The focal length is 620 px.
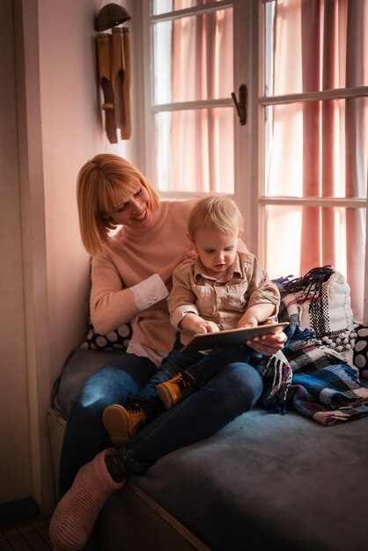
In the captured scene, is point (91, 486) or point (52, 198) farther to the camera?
point (52, 198)

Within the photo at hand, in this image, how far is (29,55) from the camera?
2.22 meters

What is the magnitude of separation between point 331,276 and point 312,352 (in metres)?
0.30

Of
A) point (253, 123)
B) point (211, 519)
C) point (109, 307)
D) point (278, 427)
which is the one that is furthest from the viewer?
point (253, 123)

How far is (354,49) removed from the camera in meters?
2.21

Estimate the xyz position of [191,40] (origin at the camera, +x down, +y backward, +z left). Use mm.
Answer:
(-1036, -2725, -33)

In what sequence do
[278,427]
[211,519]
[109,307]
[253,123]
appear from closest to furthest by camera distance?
[211,519], [278,427], [109,307], [253,123]

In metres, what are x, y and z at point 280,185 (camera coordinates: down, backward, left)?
(-0.37, -2.54, -0.40)

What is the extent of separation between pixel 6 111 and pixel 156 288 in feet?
2.80

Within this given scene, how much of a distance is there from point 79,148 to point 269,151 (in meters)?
0.78

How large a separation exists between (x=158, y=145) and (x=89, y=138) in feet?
1.47

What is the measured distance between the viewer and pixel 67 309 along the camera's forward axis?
252cm

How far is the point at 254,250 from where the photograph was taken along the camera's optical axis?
261cm

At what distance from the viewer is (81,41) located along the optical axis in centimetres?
255

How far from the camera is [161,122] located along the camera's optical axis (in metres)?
2.94

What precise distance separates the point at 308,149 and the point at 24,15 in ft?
3.79

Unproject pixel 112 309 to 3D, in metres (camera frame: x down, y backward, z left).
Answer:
(0.12, -2.16, 0.25)

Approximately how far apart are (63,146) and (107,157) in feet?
1.13

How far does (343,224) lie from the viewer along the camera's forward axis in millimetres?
2354

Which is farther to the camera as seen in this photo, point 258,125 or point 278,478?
point 258,125

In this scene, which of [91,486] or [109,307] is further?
[109,307]

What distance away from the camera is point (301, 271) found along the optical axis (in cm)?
248

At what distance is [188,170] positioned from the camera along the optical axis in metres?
2.87
